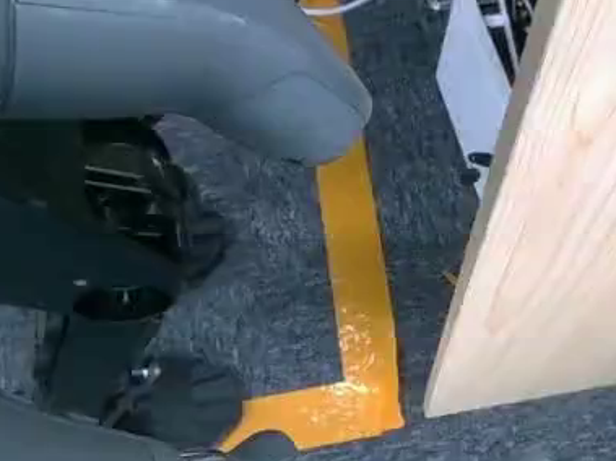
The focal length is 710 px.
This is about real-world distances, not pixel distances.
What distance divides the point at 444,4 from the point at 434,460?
24.07 inches

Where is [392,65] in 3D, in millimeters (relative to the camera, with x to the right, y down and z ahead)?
(113, -215, 939)

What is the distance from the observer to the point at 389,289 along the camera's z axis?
0.80 m

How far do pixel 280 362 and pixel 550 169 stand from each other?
0.52 meters

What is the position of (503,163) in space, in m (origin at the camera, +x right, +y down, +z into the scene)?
(0.082, -0.028, 0.292)

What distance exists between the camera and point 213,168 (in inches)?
34.62

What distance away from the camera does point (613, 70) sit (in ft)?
0.79

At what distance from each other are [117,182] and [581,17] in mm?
217

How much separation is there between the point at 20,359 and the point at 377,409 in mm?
386

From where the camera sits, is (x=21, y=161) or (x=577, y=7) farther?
(x=21, y=161)

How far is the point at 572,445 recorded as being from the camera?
699 millimetres

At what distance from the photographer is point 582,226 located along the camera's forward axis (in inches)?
13.96

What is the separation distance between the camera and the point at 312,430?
0.73m

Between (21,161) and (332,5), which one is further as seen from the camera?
(332,5)

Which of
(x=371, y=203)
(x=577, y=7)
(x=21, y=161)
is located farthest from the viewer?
(x=371, y=203)

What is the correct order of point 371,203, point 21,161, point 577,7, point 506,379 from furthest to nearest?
point 371,203, point 506,379, point 21,161, point 577,7

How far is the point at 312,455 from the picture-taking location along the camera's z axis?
717mm

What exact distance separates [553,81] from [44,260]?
0.22 metres

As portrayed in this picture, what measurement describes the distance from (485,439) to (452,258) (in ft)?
0.69

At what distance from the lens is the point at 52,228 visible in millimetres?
296

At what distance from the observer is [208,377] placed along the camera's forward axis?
75.6 centimetres

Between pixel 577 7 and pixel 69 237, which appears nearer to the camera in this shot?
pixel 577 7

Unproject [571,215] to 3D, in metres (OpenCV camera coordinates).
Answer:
(0.130, -0.008, 0.339)
